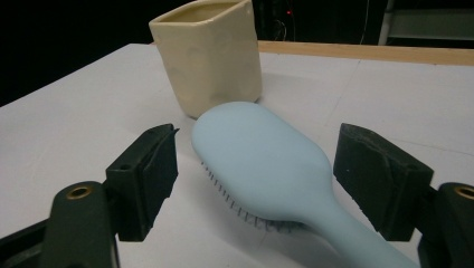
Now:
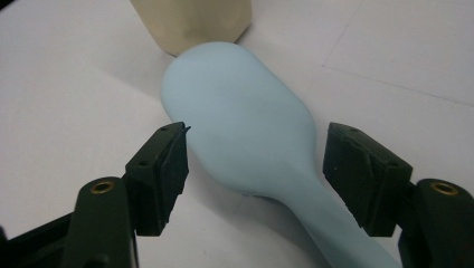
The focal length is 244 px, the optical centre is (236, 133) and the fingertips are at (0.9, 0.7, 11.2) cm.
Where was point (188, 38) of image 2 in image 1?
[212, 100]
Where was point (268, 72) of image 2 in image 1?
[284, 121]
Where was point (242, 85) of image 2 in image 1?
[263, 128]
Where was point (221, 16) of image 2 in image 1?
[241, 86]
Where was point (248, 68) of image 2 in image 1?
[267, 117]
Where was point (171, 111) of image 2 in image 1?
[198, 147]
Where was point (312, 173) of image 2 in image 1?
[333, 195]
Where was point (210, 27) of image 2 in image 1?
[231, 92]
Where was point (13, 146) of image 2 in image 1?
[31, 194]
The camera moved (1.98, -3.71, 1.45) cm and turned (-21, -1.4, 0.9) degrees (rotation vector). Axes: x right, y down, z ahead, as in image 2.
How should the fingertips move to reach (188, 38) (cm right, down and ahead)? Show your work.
Match in image 1: (212, 100)
Lens distortion: small
Without the rotation = (212, 100) rotated by (21, 1.4, -0.9) degrees = (214, 0)
Shift in y = 0 - 38 = -38 px
Pixels from centre = 0 - 133 = -133 px
Depth = (focal length * move down - pixels from centre * move ahead) / shift = (244 * (-3.71) - (-133) * 1.45) / (-38) = (-905.24 - (-192.85)) / (-38) = -712.39 / (-38) = 18.7 cm
Right of the camera = (x - centre x) * depth / focal length = (188 - 236) * 18.7 / 244 = -3.7 cm
Down from the camera = (y - centre y) * depth / focal length = (38 - 133) * 18.7 / 244 = -7.3 cm
Offset = (right, down, depth) - fingertips = (-3.7, -7.3, 18.7) - (0.9, 0.7, 11.2) = (-4.6, -8.0, 7.5) cm
Would the fingertips close on that exact spot? no
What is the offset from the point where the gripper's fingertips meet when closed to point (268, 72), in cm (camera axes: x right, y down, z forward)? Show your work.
Match in image 1: (284, 121)
Lens distortion: small
Without the rotation = (284, 121) rotated by (21, 1.4, -0.9) degrees = (294, 24)
Shift in y = 24 - 72 = -48 px
Pixels from centre = 24 - 133 = -109 px
Depth = (focal length * move down - pixels from centre * move ahead) / shift = (244 * (-3.71) - (-109) * 1.45) / (-48) = (-905.24 - (-158.05)) / (-48) = -747.19 / (-48) = 15.6 cm
Right of the camera = (x - centre x) * depth / focal length = (268 - 236) * 15.6 / 244 = 2.0 cm
Down from the camera = (y - centre y) * depth / focal length = (72 - 133) * 15.6 / 244 = -3.9 cm
Offset = (right, down, depth) - fingertips = (2.0, -3.9, 15.6) - (0.9, 0.7, 11.2) = (1.1, -4.6, 4.4) cm
Would the fingertips close on that exact spot? no
